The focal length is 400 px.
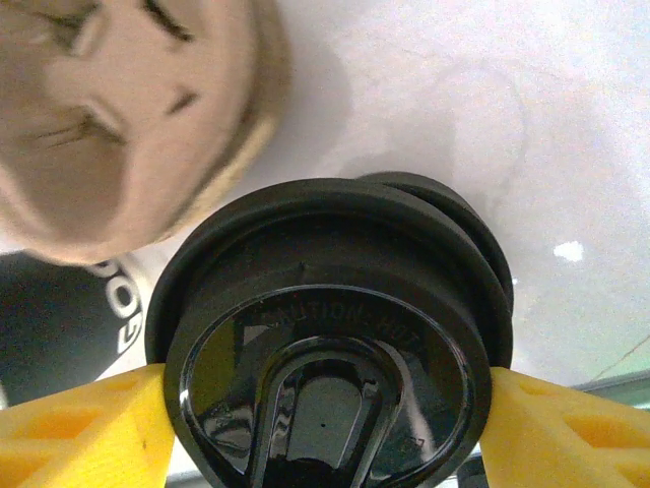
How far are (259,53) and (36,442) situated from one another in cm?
9.4

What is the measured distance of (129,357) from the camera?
227mm

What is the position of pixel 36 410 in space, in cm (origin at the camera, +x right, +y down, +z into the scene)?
(-5.0, 2.9, 6.9)

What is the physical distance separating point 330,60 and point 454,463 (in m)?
0.15

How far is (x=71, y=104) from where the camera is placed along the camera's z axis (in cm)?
14.7

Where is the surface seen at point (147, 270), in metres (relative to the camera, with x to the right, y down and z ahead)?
(-0.092, 0.014, 0.210)

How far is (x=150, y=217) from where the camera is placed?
0.359 ft

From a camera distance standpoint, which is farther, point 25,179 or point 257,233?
point 25,179

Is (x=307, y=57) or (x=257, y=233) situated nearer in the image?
(x=257, y=233)

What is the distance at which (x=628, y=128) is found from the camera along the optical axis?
14.7 centimetres

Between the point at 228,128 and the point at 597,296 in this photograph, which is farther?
the point at 597,296

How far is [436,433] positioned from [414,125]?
0.391 feet

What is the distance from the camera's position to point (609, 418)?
0.227 ft

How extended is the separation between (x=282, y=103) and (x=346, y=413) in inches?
3.81

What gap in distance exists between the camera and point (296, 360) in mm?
76

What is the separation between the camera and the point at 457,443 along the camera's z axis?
0.09 metres

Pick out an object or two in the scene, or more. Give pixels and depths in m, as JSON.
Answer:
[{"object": "black lid", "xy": [325, 305], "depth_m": 0.074}]

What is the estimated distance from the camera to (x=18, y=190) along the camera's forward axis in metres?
0.12
